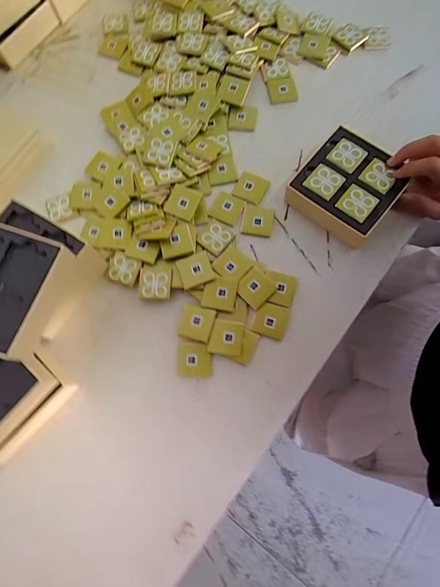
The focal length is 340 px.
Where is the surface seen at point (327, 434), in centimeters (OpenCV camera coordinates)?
(15.9, 20.8, 50.5)

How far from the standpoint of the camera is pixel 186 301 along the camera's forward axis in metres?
0.380

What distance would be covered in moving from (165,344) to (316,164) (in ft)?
0.877

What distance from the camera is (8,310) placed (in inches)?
11.53

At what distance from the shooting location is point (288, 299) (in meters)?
0.380

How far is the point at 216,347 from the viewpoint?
365mm

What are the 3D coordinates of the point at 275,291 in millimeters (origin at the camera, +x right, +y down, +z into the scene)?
(63, -2, 381)

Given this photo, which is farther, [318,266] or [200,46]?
[200,46]

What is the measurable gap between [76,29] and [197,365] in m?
0.530

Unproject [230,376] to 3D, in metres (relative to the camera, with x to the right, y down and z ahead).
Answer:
(0.011, 0.088, 0.361)

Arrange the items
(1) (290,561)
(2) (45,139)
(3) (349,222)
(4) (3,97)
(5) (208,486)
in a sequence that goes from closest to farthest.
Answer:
1. (5) (208,486)
2. (3) (349,222)
3. (2) (45,139)
4. (4) (3,97)
5. (1) (290,561)

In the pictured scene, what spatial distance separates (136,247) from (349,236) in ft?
0.808

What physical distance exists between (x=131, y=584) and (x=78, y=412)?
164mm

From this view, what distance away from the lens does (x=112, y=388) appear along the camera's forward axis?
1.168 feet

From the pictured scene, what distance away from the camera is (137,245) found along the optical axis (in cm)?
39.2

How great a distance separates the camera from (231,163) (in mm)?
431

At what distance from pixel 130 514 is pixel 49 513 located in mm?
83

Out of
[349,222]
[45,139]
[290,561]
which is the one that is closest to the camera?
[349,222]

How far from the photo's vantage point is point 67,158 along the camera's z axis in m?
0.546

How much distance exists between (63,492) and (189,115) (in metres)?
0.455

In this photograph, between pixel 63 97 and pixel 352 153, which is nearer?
pixel 352 153

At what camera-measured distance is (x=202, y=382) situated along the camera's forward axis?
36.0 centimetres

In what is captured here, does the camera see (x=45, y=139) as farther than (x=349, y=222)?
Yes
